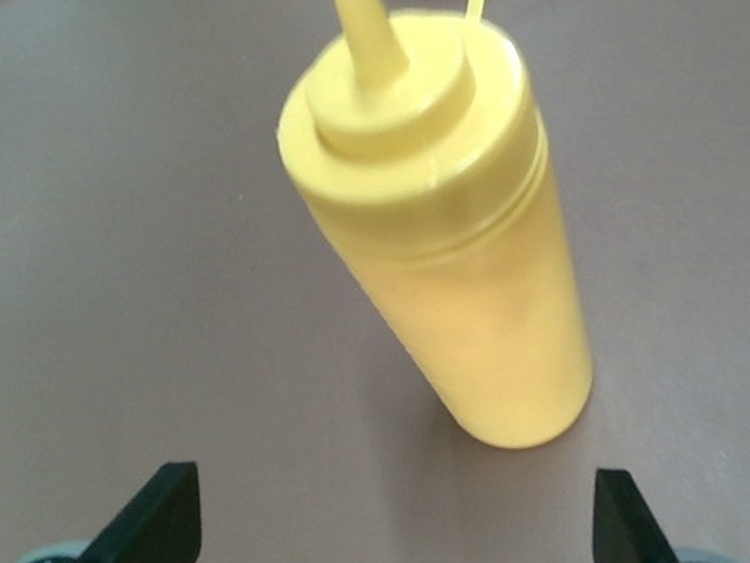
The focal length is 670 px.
Operator: In 3D, how far are the fingertips from the yellow bottle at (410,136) (meters)? Tell me briefly.
Robot: 0.085 m.
